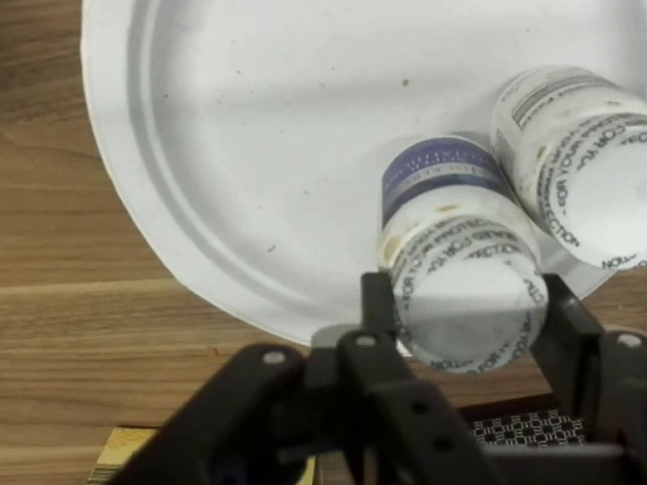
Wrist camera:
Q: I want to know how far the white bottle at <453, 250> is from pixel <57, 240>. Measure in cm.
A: It comes to 20.3 cm.
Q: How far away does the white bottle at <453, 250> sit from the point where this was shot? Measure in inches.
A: 5.6 in.
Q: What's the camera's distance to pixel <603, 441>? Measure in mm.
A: It's 111 mm away.
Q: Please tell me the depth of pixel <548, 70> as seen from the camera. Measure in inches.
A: Looks like 8.0 in.
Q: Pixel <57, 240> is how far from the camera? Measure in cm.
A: About 28.0 cm.
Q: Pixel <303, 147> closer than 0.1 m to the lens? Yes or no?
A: no
